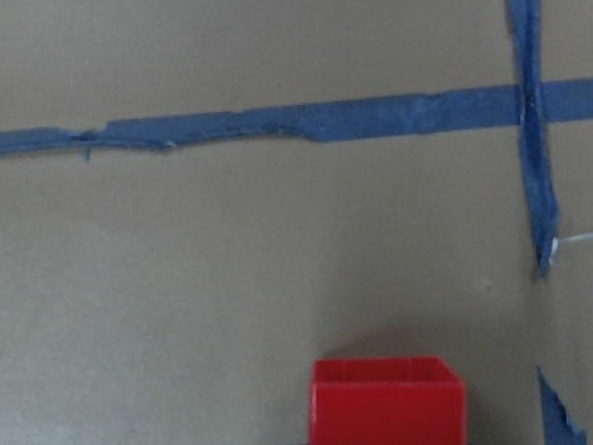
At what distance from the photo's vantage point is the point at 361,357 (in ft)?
0.522

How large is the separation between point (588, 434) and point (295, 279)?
0.082 m

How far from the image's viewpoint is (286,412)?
160 millimetres

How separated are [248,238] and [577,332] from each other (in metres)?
0.085

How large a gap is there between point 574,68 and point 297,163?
0.238 ft

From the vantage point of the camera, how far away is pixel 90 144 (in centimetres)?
16.7

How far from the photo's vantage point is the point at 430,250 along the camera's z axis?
0.159 m

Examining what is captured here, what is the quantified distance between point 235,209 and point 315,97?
0.114ft

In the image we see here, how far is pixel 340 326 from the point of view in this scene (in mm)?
160

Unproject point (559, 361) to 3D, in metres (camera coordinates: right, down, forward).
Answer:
(0.065, 0.034, 0.155)

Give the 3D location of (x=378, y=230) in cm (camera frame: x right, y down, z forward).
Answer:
(2.0, 0.2, 16.0)

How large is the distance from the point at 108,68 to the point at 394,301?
0.307 ft

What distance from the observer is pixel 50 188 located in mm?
168

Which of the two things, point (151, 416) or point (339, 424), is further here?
point (151, 416)

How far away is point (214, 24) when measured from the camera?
166 millimetres

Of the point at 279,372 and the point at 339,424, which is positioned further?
the point at 279,372

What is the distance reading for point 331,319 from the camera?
16.0cm

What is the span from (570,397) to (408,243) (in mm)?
55

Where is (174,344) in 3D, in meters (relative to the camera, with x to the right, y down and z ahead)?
(-0.031, 0.031, 0.163)

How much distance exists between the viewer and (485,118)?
0.159m
